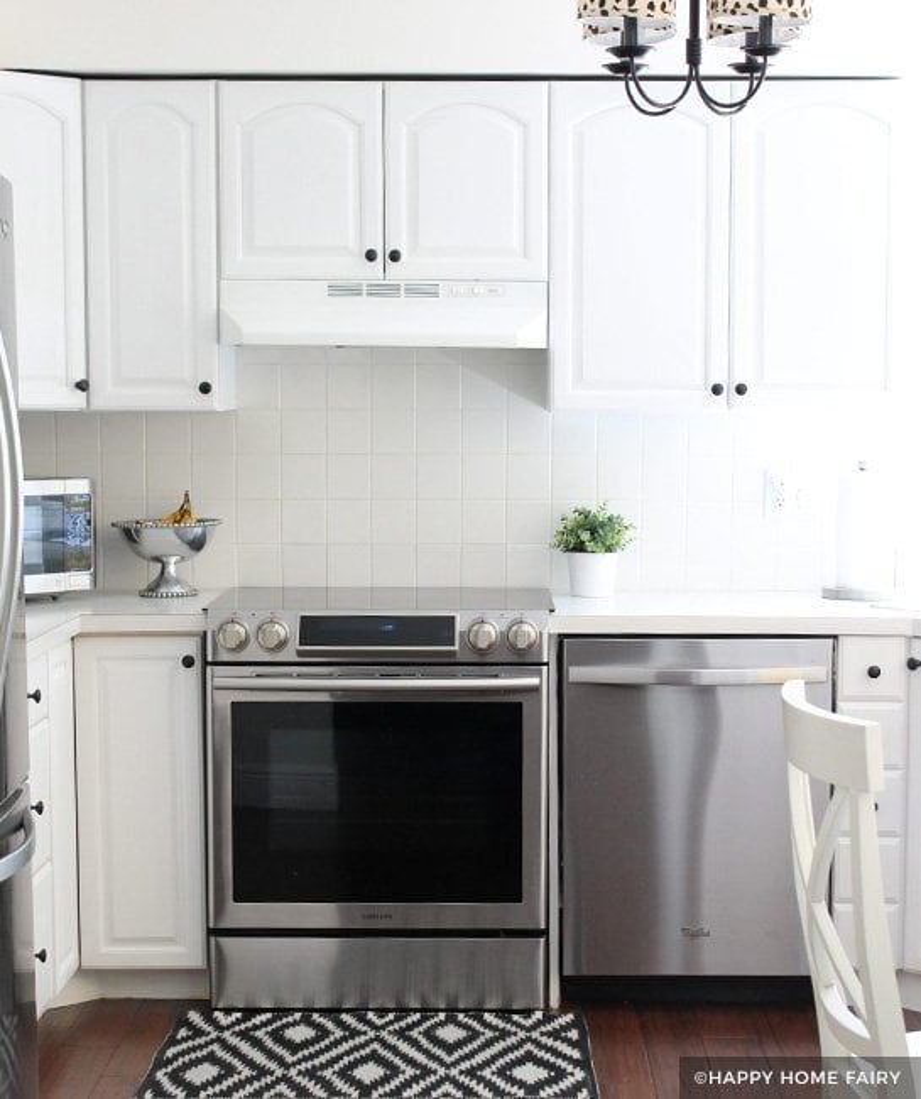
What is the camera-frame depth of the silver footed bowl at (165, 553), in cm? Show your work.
Edges: (112, 525), (218, 525)
Actual size parallel to the image plane ≈ 27.9 cm
Apparent size = 218 - 112 = 106 px
Focal length ≈ 1430 px
Distance = focal length * actual size / apparent size = 1430 * 27.9 / 106 = 376.4 cm
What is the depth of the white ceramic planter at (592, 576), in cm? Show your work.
Edges: (568, 574), (617, 574)
Actual size parallel to the image plane ≈ 12.9 cm
Apparent size = 617 - 568 = 49 px
Distance = focal length * actual size / apparent size = 1430 * 12.9 / 49 = 376.5 cm
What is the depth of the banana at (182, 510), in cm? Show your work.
Edges: (189, 492), (162, 524)
Actual size parallel to the image plane ≈ 11.3 cm
Apparent size = sqrt((189 - 162)^2 + (524 - 492)^2) = 42 px
Distance = focal length * actual size / apparent size = 1430 * 11.3 / 42 = 384.7 cm
